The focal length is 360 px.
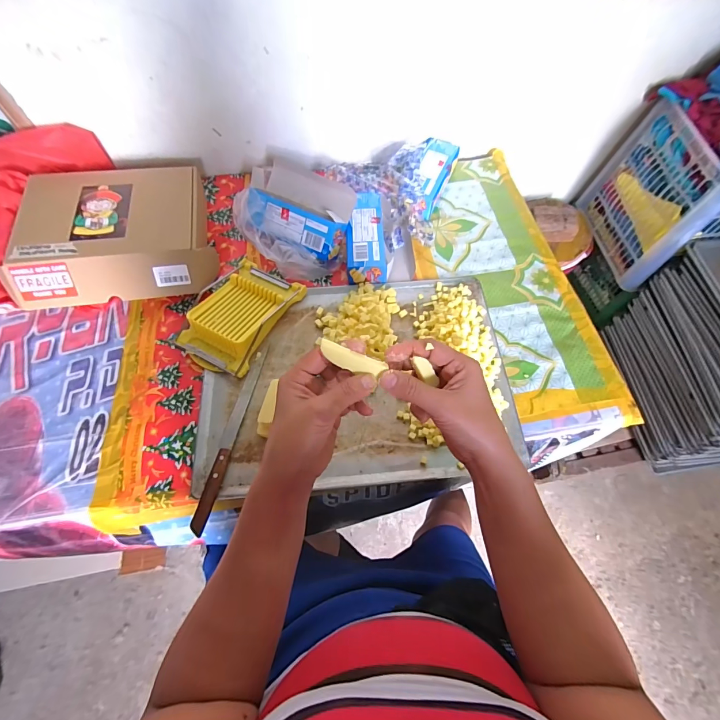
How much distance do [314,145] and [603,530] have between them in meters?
1.385

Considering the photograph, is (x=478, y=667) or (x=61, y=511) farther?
(x=61, y=511)

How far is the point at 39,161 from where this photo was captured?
63.7 centimetres

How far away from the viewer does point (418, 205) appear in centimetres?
65.3

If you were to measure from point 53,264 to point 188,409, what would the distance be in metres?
0.299

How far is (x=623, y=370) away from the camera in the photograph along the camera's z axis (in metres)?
0.833

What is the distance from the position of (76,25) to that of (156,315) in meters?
0.421

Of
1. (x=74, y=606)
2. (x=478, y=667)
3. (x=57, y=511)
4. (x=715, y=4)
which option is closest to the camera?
(x=478, y=667)

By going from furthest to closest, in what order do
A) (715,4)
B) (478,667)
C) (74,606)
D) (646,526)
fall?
(646,526) > (74,606) > (715,4) > (478,667)

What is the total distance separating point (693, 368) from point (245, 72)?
3.149 feet

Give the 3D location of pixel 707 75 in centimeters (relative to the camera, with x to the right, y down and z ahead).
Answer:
(63.9, -52.4, 65.9)

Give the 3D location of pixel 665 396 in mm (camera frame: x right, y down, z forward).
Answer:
(630, 75, 739)

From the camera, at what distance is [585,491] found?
120.0cm

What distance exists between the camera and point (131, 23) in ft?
1.715

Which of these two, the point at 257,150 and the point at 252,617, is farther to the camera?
the point at 257,150

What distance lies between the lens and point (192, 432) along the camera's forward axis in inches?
19.87

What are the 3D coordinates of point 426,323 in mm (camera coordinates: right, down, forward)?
(108, -60, 583)

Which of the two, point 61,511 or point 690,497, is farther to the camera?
point 690,497

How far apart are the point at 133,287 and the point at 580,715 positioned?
0.704 m

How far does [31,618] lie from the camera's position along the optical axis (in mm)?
1008

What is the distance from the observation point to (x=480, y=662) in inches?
11.90

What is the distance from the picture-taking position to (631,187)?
0.761 m

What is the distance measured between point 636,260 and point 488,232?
1.183 ft
